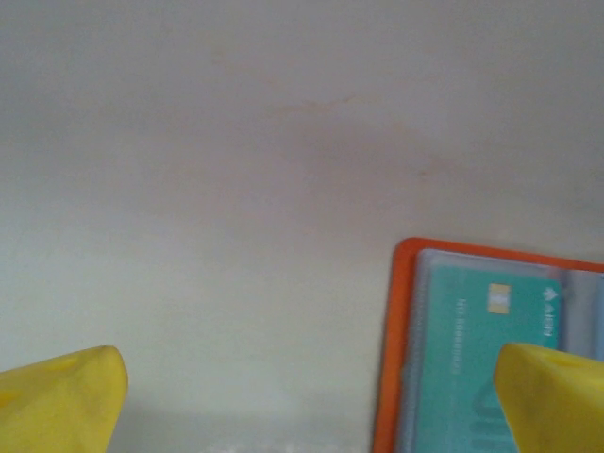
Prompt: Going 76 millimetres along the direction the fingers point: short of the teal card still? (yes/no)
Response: No

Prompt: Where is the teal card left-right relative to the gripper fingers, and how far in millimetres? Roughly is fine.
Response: right 66

